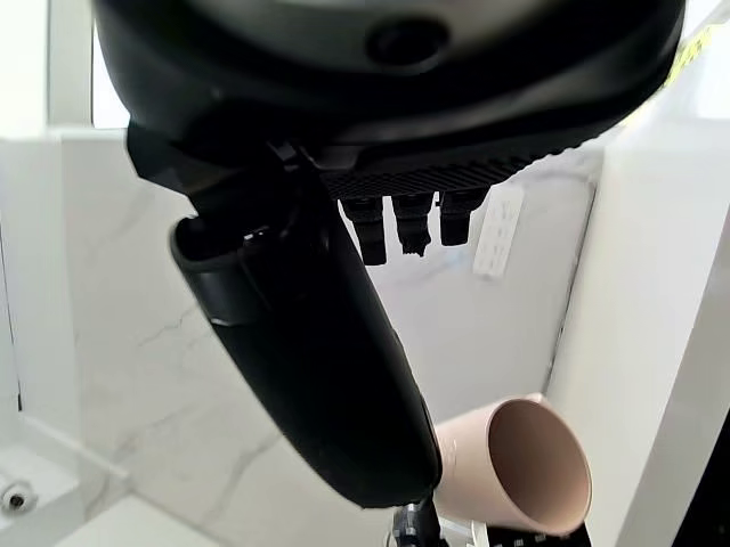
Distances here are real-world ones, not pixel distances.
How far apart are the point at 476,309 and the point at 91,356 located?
1283mm

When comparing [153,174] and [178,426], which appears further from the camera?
[178,426]

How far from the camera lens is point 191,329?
108.6cm

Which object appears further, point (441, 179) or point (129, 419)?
point (129, 419)

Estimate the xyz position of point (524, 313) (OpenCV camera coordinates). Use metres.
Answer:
(0.373, 0.066, 0.803)

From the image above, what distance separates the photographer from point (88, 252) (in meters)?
1.133

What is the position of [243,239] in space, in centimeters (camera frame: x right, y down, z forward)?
(-2.1, -0.8, 6.0)

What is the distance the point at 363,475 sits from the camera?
86 mm

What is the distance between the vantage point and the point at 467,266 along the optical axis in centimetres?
83.9

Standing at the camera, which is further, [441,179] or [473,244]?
[473,244]

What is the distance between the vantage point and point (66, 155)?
1.099 metres

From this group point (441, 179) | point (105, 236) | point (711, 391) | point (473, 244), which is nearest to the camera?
point (441, 179)

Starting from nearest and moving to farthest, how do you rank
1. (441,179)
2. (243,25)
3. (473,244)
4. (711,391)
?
1. (243,25)
2. (441,179)
3. (711,391)
4. (473,244)

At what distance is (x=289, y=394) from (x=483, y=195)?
0.312 ft

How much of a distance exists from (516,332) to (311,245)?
0.844 m

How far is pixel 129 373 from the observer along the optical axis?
1.180 m

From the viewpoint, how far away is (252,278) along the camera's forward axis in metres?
0.061

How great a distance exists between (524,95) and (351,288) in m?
0.044

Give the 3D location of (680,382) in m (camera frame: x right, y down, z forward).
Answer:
(0.260, 0.079, 0.281)

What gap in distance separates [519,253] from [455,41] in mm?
828

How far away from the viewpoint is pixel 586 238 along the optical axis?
74.0 centimetres

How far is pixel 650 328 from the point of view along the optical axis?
358mm

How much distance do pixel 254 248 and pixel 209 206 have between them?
1.1cm
